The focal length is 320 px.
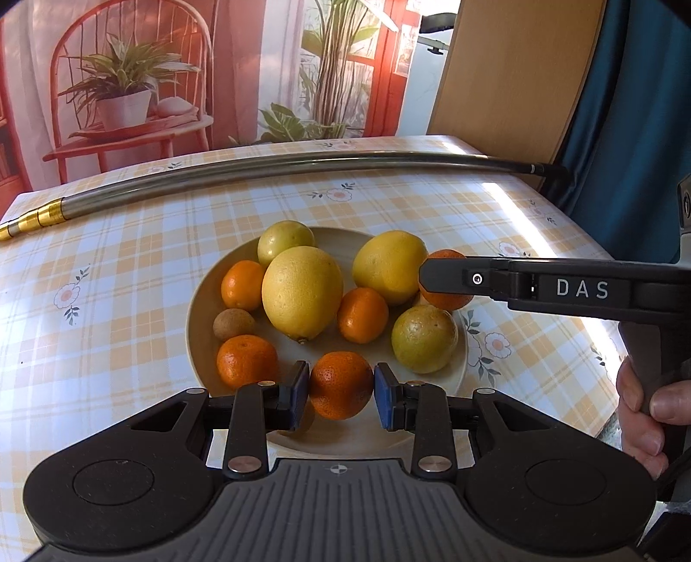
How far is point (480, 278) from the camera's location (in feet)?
0.44

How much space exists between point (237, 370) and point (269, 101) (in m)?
0.72

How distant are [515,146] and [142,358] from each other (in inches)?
31.24

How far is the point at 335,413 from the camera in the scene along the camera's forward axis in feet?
0.46

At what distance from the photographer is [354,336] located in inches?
8.44

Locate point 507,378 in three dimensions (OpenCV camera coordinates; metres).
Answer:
(0.136, 0.070, 0.230)

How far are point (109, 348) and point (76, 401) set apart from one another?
2.02 inches

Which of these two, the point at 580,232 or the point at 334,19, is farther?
the point at 334,19

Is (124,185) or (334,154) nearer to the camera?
(124,185)

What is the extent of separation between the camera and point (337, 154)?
403 mm

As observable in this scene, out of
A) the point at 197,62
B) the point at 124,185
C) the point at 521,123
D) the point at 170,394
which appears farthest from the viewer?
the point at 521,123

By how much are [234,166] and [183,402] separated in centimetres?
33.9

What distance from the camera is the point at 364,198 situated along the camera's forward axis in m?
0.38

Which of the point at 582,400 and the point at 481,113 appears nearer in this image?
the point at 582,400

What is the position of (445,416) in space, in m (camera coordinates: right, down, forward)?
(0.029, 0.034, 0.080)

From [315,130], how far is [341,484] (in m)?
0.84

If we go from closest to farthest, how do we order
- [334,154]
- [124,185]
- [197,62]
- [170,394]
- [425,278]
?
1. [425,278]
2. [170,394]
3. [124,185]
4. [334,154]
5. [197,62]

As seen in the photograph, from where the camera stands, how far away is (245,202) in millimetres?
344

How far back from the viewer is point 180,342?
0.706ft

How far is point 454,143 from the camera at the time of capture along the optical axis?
23.86 inches

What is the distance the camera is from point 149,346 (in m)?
0.21

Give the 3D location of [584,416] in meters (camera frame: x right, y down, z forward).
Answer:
(0.215, 0.109, 0.207)

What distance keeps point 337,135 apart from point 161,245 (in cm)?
64.7
